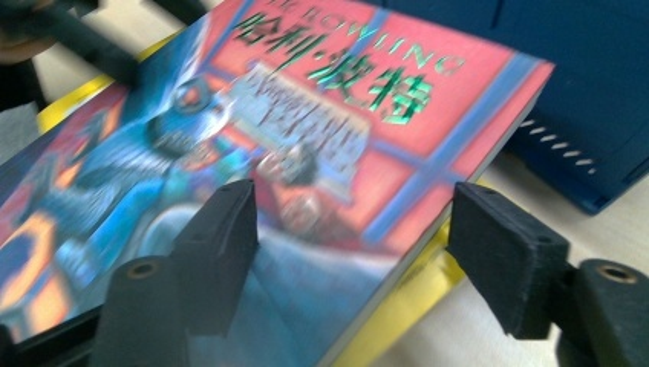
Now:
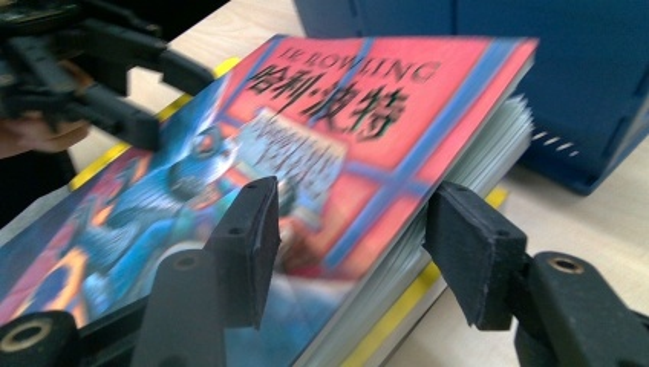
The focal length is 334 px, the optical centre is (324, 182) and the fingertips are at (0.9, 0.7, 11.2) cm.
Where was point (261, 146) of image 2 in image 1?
[263, 105]
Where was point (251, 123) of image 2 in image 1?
[246, 77]
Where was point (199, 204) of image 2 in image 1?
[194, 163]
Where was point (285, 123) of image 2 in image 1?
[289, 82]
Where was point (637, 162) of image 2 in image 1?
[645, 190]
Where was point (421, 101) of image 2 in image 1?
[448, 94]
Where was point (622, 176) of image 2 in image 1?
[631, 201]
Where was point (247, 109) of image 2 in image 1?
[237, 61]
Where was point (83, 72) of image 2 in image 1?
out of view
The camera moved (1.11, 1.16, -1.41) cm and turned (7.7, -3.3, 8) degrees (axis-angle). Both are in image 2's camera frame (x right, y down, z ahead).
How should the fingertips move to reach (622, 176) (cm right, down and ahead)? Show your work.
Match in image 1: (631, 201)
Lens distortion: small
Without the rotation = (631, 201) rotated by (-7.7, 3.3, -8) degrees = (674, 201)
Shift in x = 674 - 622 = 52 px
Pixels from centre = 674 - 324 = 350 px
Depth = (focal length * move right - pixels from centre * move ahead) / shift = (334 * 1.11 - 350 * (-1.41)) / 52 = (370.74 - (-493.5)) / 52 = 864.24 / 52 = 16.6 cm
Right of the camera ~ 15.0 cm
Down from the camera ~ -0.3 cm
Offset = (right, down, depth) - fingertips = (15.0, -0.3, 16.6) - (0.9, 0.7, 11.2) = (14.1, -1.0, 5.4) cm
If I closed now, would that point be between the fingertips? no
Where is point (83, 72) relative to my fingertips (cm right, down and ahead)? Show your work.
Match in image 1: out of view, so can't triangulate
Depth ~ 22.4 cm
Right of the camera ~ -16.3 cm
Down from the camera ~ -7.5 cm
Offset = (right, down, depth) - fingertips = (-16.3, -7.5, 22.4) - (0.9, 0.7, 11.2) = (-17.2, -8.2, 11.2) cm
If I closed now, would that point be between the fingertips? no
